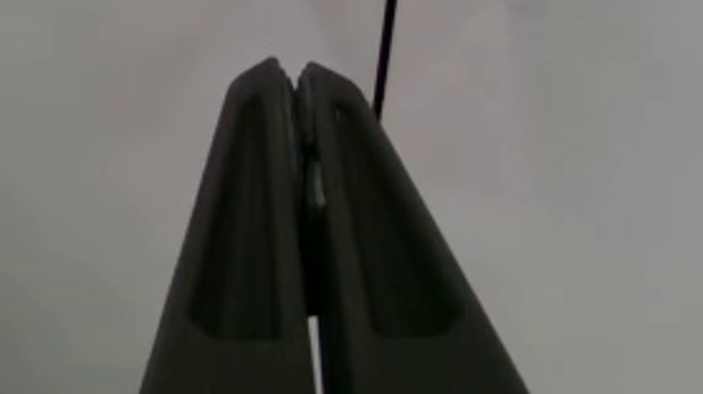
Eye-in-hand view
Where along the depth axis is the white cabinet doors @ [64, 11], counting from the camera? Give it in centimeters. approx. 33.8 cm
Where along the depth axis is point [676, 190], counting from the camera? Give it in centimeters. approx. 37.7 cm
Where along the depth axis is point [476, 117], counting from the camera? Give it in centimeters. approx. 35.9 cm
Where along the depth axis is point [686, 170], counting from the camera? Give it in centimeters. approx. 36.9 cm
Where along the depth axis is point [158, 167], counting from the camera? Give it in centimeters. approx. 39.7 cm
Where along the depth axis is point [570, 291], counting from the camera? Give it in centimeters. approx. 42.9 cm
